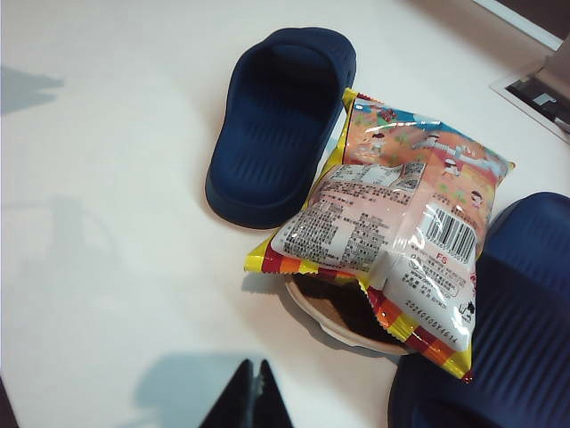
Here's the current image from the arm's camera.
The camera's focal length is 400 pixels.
Prompt: If the gripper moves 20 in in the direction it points, is it still short of the dark blue rubber slipper @ (289, 80), or not?
Response: No

